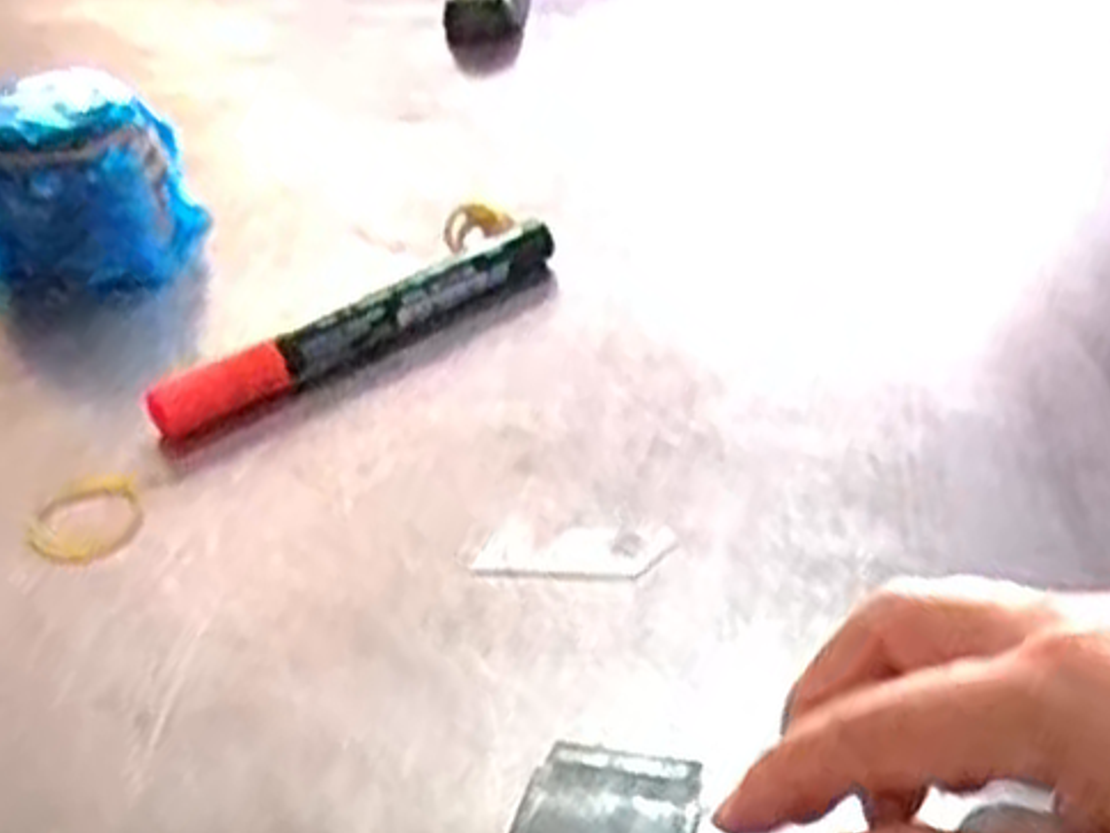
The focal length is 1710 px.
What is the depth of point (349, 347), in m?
0.495
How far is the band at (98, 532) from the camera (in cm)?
44.5
